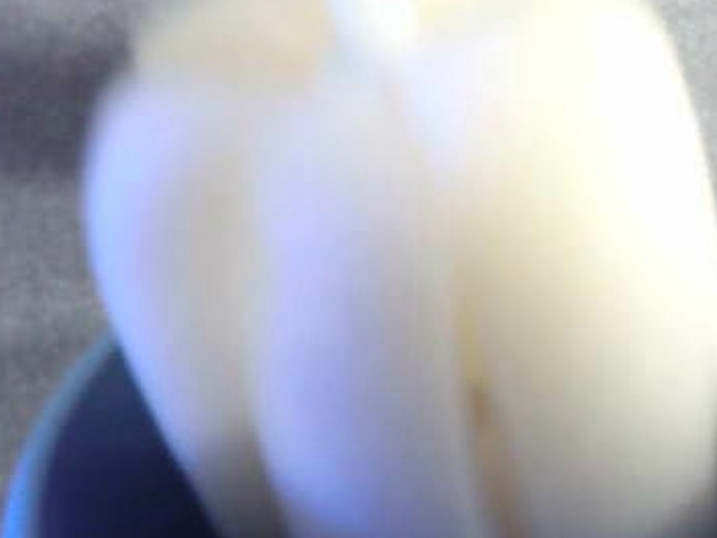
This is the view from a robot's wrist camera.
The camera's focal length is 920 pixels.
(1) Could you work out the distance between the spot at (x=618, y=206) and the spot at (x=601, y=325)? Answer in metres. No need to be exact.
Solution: 0.01 m.
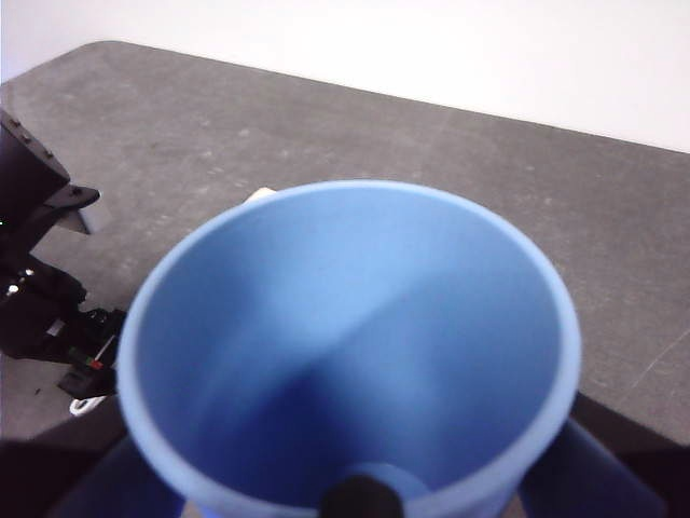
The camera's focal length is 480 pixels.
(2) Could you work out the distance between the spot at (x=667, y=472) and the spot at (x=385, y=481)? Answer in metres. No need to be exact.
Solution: 0.09 m.
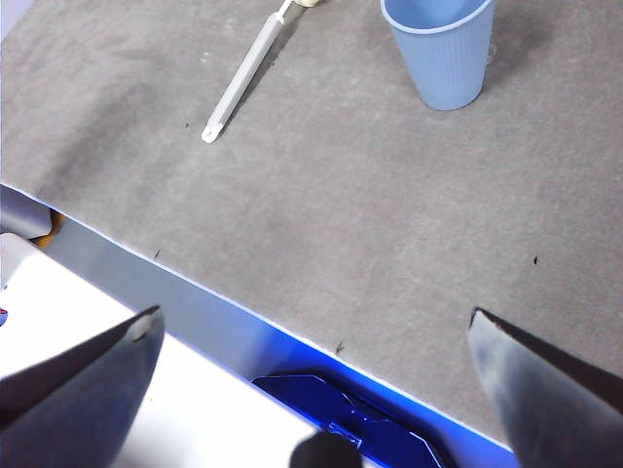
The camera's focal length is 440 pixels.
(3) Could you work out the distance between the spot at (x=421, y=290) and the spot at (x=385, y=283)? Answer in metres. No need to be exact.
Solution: 0.03 m.
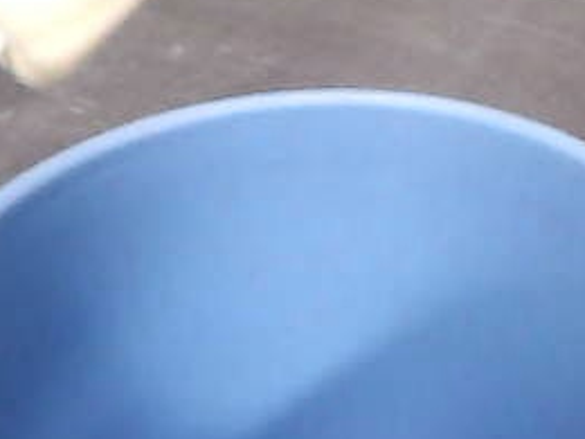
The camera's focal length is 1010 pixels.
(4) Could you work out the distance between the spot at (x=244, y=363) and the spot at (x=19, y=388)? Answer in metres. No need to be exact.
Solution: 0.03 m.
